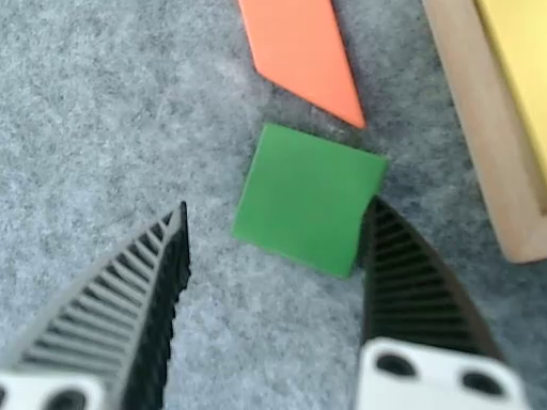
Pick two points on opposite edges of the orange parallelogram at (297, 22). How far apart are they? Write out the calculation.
Real span ≈ 2.5 cm
Endpoints: (248, 36), (333, 13)
Span in the image = √((333 − 248)² + (36 − 13)²) = 88 px
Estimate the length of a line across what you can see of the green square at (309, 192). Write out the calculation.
Real span ≈ 3.5 cm
Endpoints: (288, 257), (327, 141)
Span in the image = √((327 − 288)² + (257 − 141)²) = 122 px
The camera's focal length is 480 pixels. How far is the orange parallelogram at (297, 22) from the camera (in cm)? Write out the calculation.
Distance from the camera = focal length × real span ÷ span in the image = 480 × 2.5 ÷ 88 = 13.6 cm
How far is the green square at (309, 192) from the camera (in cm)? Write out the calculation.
Distance from the camera = focal length × real span ÷ span in the image = 480 × 3.5 ÷ 122 = 13.8 cm
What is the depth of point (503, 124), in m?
0.12
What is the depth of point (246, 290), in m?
0.15
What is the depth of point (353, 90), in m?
0.13
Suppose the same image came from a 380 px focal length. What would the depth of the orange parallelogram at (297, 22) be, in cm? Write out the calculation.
Distance from the camera = focal length × real span ÷ span in the image = 380 × 2.5 ÷ 88 = 10.8 cm
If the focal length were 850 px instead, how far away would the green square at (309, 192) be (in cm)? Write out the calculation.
Distance from the camera = focal length × real span ÷ span in the image = 850 × 3.5 ÷ 122 = 24.4 cm
